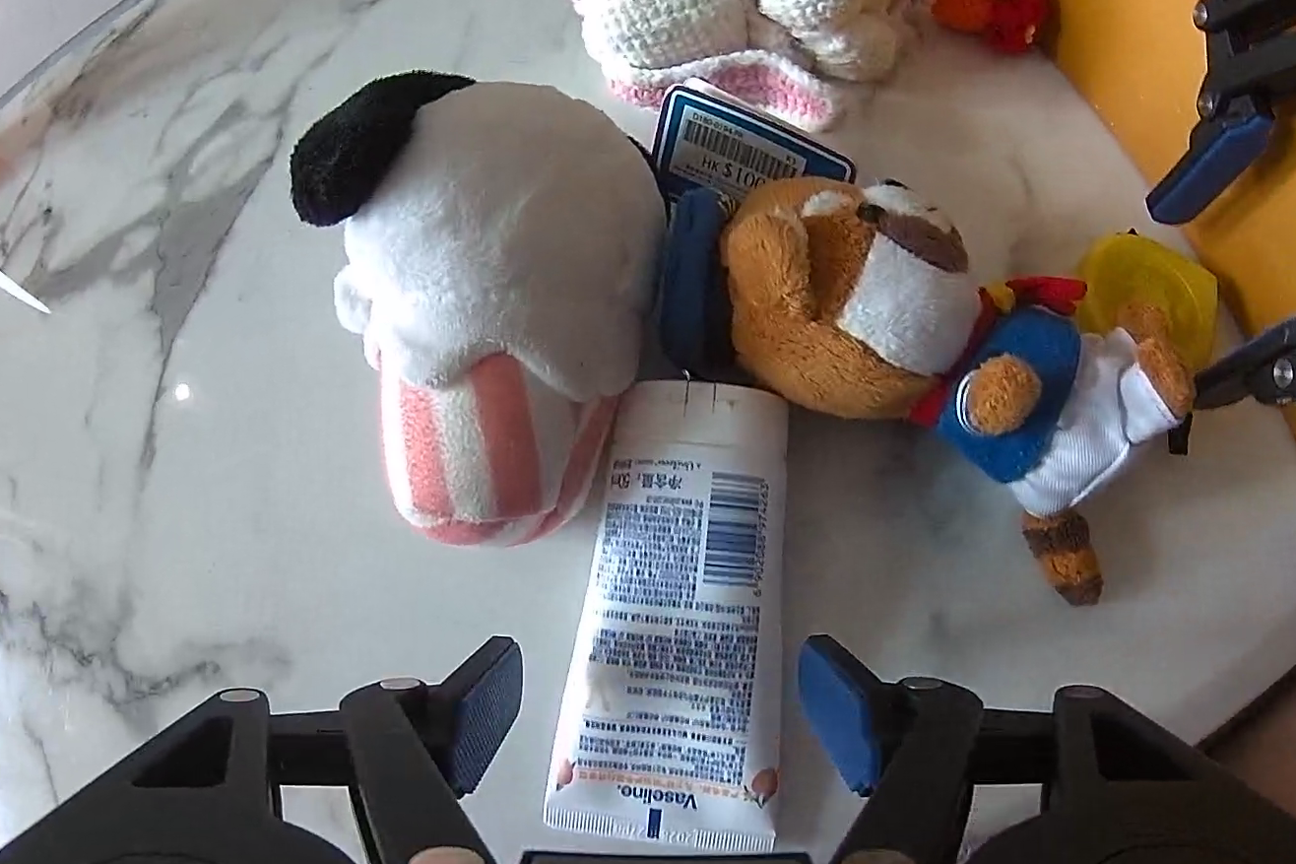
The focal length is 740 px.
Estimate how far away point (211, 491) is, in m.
0.195
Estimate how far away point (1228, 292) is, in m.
0.180
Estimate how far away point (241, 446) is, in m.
0.198
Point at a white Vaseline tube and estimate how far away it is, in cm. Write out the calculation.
Position in the image: (665, 746)
Opposite edges: (656, 839), (720, 385)
Size in the image = √((720 - 656)² + (839 - 385)²) = 458 px
True size ≈ 10.0 cm
Depth = focal length · true size / size in the image = 740 · 10.0 / 458 = 16.2 cm
